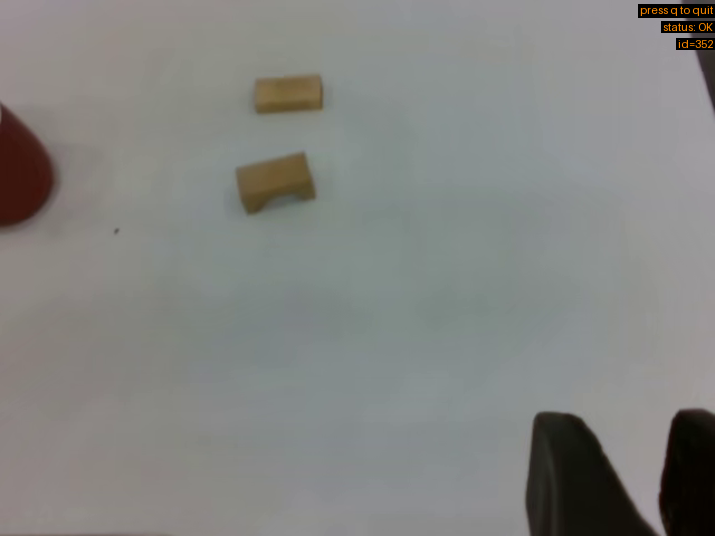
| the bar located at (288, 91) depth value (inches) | 26 |
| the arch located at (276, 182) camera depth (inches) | 23 |
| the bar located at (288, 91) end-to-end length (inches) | 3 |
